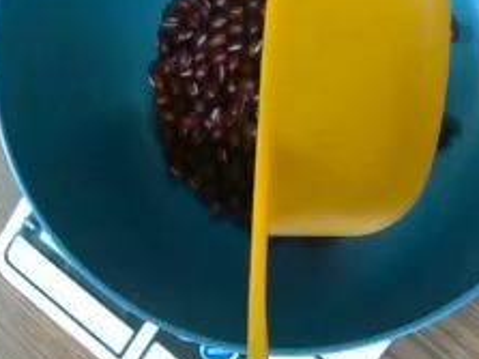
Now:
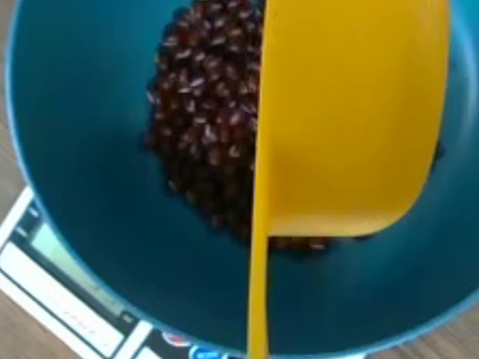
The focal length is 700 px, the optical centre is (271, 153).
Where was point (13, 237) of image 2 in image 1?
[22, 231]
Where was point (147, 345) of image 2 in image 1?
[157, 340]
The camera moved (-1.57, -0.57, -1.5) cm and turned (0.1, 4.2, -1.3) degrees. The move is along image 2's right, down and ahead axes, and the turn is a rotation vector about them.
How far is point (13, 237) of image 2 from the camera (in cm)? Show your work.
In image 1: (22, 231)
Lens distortion: small
Corrected for the turn = (22, 231) rotated by (-0.1, -4.2, 1.3) degrees = (-39, 228)
Shift in x = -39 - 13 = -52 px
Pixels from centre = -39 - 271 = -310 px
Depth = (focal length * move right - pixels from centre * move ahead) / shift = (700 * (-1.57) - (-310) * (-1.5)) / (-52) = (-1099 - 465) / (-52) = -1564 / (-52) = 30.1 cm
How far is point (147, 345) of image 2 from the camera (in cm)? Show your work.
In image 1: (157, 340)
Lens distortion: small
Corrected for the turn = (157, 340) rotated by (-0.1, -4.2, 1.3) degrees = (99, 341)
Shift in x = 99 - 147 = -48 px
Pixels from centre = 99 - 271 = -172 px
Depth = (focal length * move right - pixels from centre * move ahead) / shift = (700 * (-1.57) - (-172) * (-1.5)) / (-48) = (-1099 - 258) / (-48) = -1357 / (-48) = 28.3 cm
